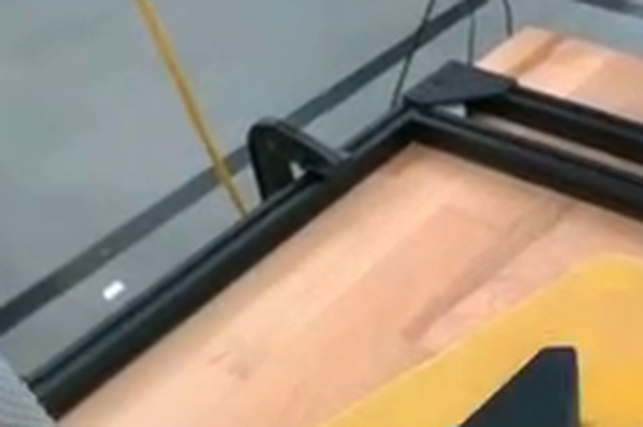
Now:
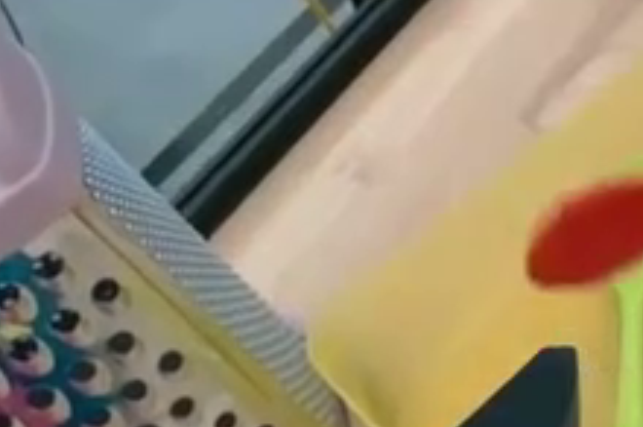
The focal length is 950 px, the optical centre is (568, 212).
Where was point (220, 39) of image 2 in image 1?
[119, 182]
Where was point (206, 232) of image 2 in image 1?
[61, 414]
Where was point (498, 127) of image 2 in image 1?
[380, 340]
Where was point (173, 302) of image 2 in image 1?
out of view
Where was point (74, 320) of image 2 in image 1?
out of view
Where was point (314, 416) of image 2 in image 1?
out of view
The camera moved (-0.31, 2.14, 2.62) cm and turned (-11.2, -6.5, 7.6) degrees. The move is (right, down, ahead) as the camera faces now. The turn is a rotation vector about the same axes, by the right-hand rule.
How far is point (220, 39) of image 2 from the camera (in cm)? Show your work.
In image 1: (119, 182)
Lens distortion: small
Corrected for the turn = (119, 182) rotated by (11.2, 6.5, -7.6) degrees = (225, 51)
Disparity in y = 51 − 39 = 12 px
Pixels from centre = 51 − 212 = -161 px
Depth = (focal length × move down − pixels from centre × move ahead) / disparity = (950 × 2.14 − (-161) × 2.62) / 12 = (2033 − (-421.82)) / 12 = 2454.82 / 12 = 204.6 cm
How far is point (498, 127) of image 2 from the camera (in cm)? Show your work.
In image 1: (380, 340)
Lens distortion: small
Corrected for the turn = (380, 340) rotated by (11.2, 6.5, -7.6) degrees = (497, 169)
Disparity in y = 169 − 127 = 42 px
Pixels from centre = 169 − 212 = -43 px
Depth = (focal length × move down − pixels from centre × move ahead) / disparity = (950 × 2.14 − (-43) × 2.62) / 42 = (2033 − (-112.66)) / 42 = 2145.66 / 42 = 51.1 cm
